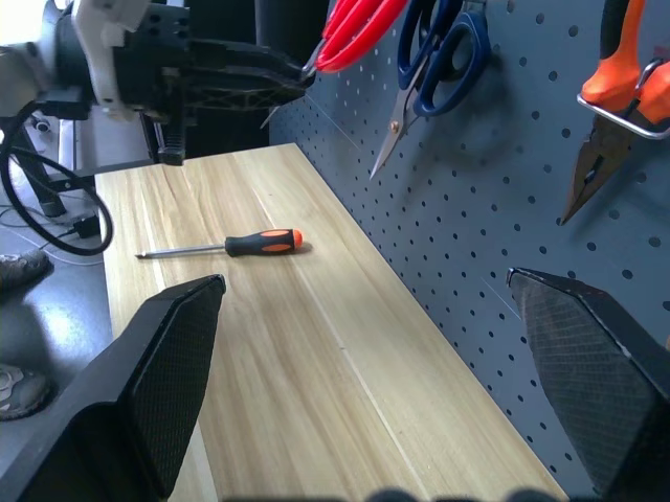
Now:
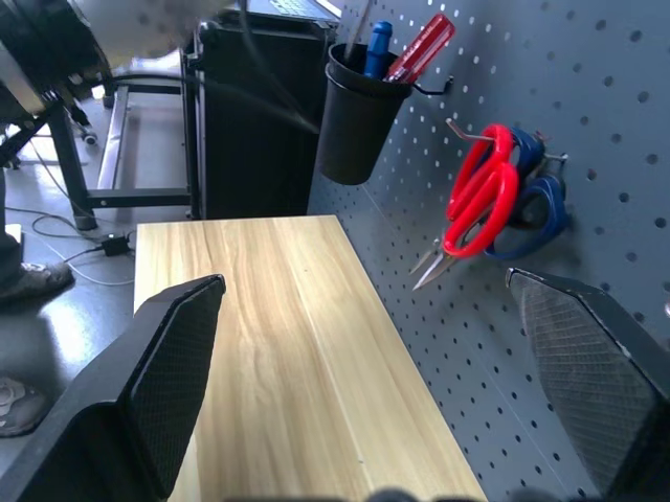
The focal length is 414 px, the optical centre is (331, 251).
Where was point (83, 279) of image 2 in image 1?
[61, 263]
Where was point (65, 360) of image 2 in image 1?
[57, 342]
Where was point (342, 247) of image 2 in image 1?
[305, 170]
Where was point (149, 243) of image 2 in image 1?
[109, 191]
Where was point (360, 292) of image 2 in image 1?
[327, 207]
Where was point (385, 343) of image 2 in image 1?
[356, 247]
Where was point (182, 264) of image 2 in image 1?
[146, 204]
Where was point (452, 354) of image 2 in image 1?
[416, 237]
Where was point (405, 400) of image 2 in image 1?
[379, 292]
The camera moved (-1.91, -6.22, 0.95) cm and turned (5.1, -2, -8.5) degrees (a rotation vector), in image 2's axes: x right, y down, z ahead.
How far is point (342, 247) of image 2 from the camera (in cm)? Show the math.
In image 1: (305, 170)
Lens distortion: small
With the camera's turn undone = (305, 170) rotated by (-5.1, 2, 8.5) degrees = (329, 206)
Shift in y = 206 − 247 = -41 px
Pixels from centre = 206 − 251 = -45 px
Depth = (focal length × move down − pixels from centre × move ahead) / shift = (414 × (-6.22) − (-45) × 0.95) / (-41) = (-2575.08 − (-42.75)) / (-41) = -2532.33 / (-41) = 61.8 cm
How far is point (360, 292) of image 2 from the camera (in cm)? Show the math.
In image 1: (327, 207)
Lens distortion: small
With the camera's turn undone = (327, 207) rotated by (-5.1, 2, 8.5) degrees = (345, 245)
Shift in y = 245 − 292 = -47 px
Pixels from centre = 245 − 251 = -6 px
Depth = (focal length × move down − pixels from centre × move ahead) / shift = (414 × (-6.22) − (-6) × 0.95) / (-47) = (-2575.08 − (-5.7)) / (-47) = -2569.38 / (-47) = 54.7 cm
